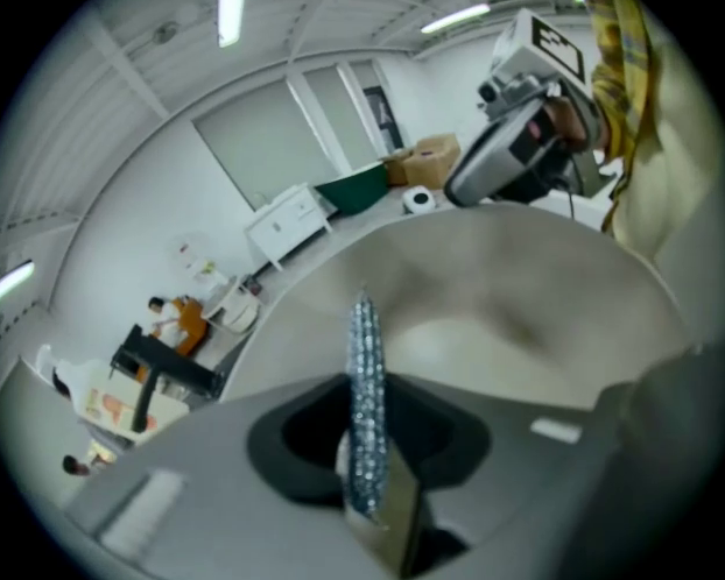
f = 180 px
> closer one? the point at (394, 162) / the point at (267, 295)
the point at (267, 295)
> am i right that the point at (459, 298) is further from camera than the point at (267, 189)
nope
> How far apart, point to point, are the point at (274, 240) and the point at (220, 325)? Round it.
5 feet
> Next: the point at (274, 240) or the point at (289, 256), which is closer to the camera?
the point at (274, 240)
> Does the point at (220, 325) fall at a range of less than 4.7 feet from the camera?
nope
> How far apart are the point at (289, 256) and the point at (394, 162) in real space, point to point? Round it.
7 feet
